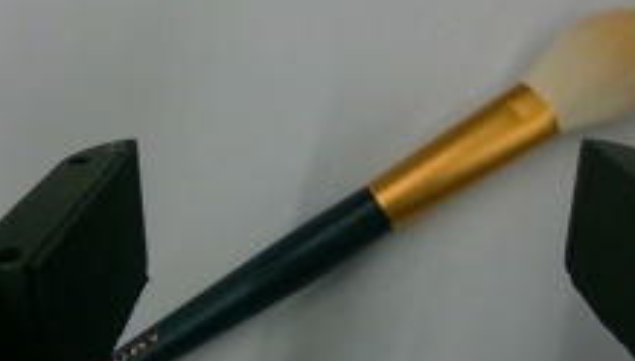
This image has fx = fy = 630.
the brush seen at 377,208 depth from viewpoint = 149 mm.
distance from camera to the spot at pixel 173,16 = 175 mm.
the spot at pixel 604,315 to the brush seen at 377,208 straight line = 62 mm.
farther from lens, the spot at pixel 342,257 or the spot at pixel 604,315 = The spot at pixel 342,257.
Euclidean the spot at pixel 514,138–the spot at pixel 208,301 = 81 mm.
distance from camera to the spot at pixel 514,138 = 148 mm.
